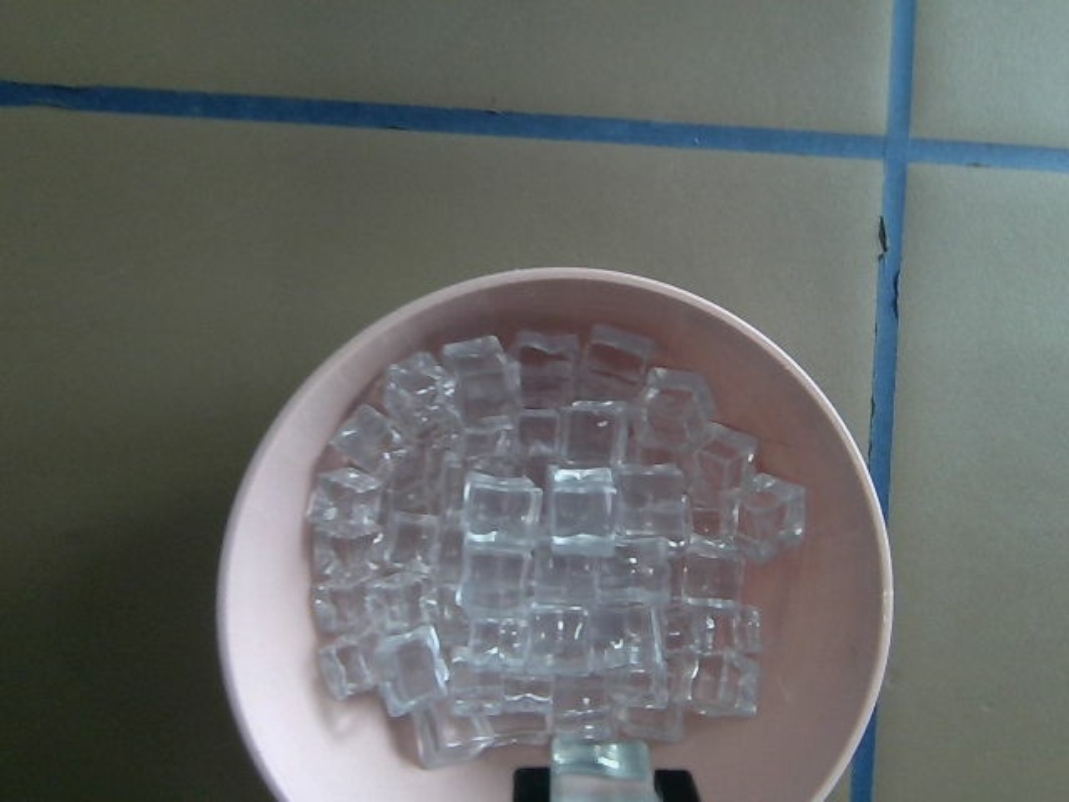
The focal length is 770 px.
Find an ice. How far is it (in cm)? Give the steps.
Position in the image: (410, 664)
Edge pixels: (399, 634), (421, 706)
Size in pixels = √((421 − 399)² + (706 − 634)²) = 75 px
Physical size ≈ 2.7 cm
Depth = focal length × physical size ÷ size in pixels = 770 × 2.7 ÷ 75 = 27.7 cm
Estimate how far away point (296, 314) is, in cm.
31.5
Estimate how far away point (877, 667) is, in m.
0.24
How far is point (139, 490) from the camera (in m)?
0.31
